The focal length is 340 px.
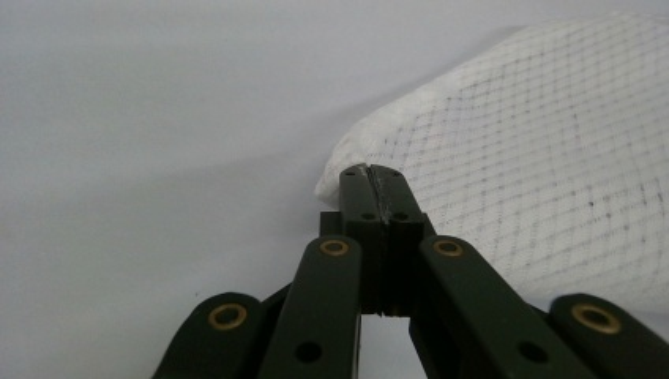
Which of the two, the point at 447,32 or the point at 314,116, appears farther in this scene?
the point at 447,32

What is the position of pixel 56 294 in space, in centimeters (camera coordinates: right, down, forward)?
(-9.2, 3.4, 11.2)

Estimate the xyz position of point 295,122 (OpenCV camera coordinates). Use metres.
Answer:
(-0.018, -0.031, 0.159)

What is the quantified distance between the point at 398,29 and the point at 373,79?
0.041m

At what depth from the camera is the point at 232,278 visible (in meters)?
0.129

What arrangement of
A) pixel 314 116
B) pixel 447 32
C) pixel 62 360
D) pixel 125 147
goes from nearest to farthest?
pixel 62 360 → pixel 125 147 → pixel 314 116 → pixel 447 32

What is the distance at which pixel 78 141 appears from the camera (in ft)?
0.423

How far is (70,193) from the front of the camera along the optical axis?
0.123 metres

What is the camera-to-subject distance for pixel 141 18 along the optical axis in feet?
0.496

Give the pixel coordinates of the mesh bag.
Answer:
[535, 158]

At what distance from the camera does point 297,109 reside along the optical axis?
0.161 m

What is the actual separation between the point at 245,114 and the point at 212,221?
0.050 metres

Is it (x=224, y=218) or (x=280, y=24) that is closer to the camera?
(x=224, y=218)

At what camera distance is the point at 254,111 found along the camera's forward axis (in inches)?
6.07

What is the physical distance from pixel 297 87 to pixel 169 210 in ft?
0.263

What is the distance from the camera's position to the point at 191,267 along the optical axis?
4.96 inches

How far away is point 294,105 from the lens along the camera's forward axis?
6.34 inches

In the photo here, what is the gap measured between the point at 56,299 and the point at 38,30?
0.107m
